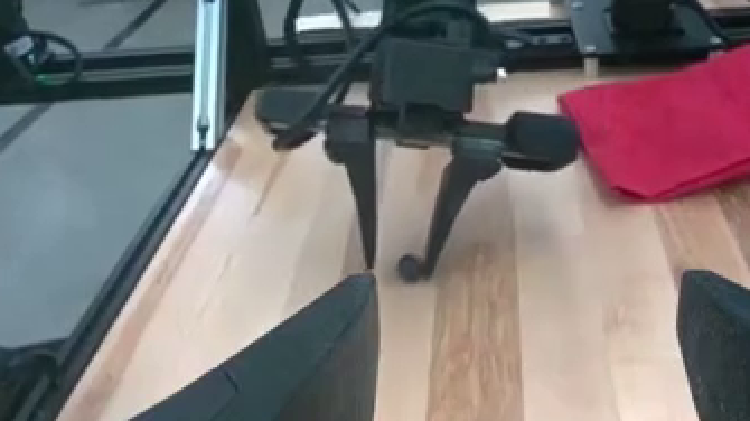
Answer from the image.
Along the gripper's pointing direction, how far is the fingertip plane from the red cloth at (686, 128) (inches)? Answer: 15.4
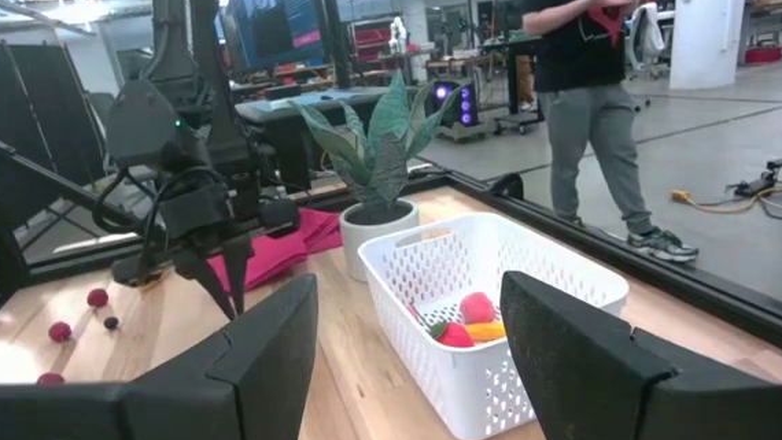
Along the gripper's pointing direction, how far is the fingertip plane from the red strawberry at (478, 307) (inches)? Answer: 10.2
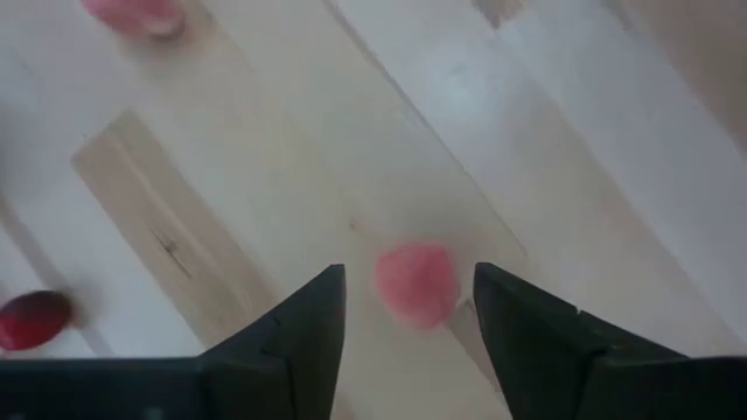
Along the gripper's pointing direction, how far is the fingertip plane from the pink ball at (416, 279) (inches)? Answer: 1.0
